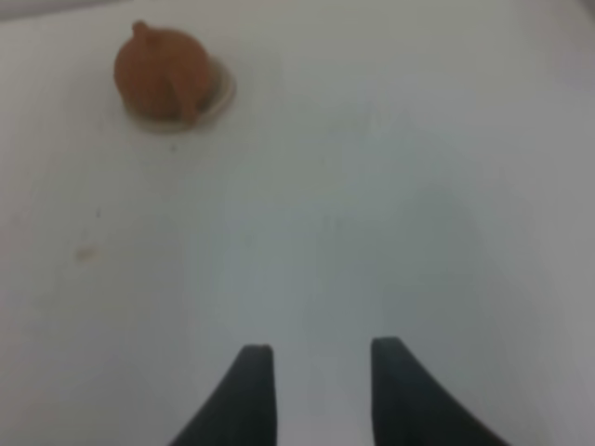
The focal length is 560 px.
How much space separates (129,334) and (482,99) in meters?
0.326

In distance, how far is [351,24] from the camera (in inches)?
20.89

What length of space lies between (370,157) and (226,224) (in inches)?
4.85

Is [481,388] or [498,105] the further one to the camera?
[498,105]

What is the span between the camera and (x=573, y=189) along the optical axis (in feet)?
1.293

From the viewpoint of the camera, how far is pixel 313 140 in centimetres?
45.2

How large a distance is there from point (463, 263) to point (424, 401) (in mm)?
291

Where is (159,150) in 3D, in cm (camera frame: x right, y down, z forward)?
(-11.2, -6.3, 46.3)

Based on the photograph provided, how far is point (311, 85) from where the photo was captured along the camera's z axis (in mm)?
492

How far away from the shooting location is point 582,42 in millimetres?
489

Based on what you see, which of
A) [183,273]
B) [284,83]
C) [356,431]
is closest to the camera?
[356,431]

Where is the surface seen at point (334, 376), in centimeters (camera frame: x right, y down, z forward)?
(2.2, 8.7, 32.5)

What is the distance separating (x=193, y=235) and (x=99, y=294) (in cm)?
7.5

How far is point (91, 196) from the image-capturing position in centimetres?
43.7

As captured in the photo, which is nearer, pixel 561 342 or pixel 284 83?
pixel 561 342

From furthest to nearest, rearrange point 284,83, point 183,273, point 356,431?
point 284,83 → point 183,273 → point 356,431

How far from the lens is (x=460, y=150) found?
16.91 inches

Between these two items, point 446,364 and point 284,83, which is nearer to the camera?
point 446,364

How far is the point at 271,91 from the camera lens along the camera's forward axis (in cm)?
49.2

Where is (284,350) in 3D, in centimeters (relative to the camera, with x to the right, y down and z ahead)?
(-0.7, 7.5, 33.9)

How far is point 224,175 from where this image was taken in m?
0.440

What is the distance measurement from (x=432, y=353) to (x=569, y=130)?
220 mm

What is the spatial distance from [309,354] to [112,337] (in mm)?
127
